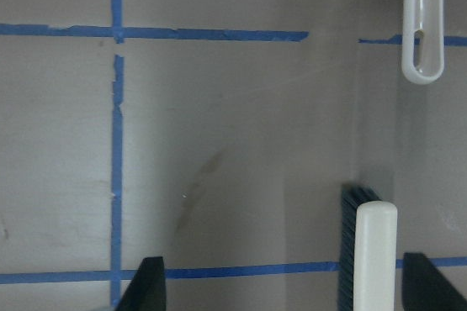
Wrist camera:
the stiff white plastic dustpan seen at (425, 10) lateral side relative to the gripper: Right
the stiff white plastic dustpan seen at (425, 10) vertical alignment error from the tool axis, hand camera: Up: 13 centimeters
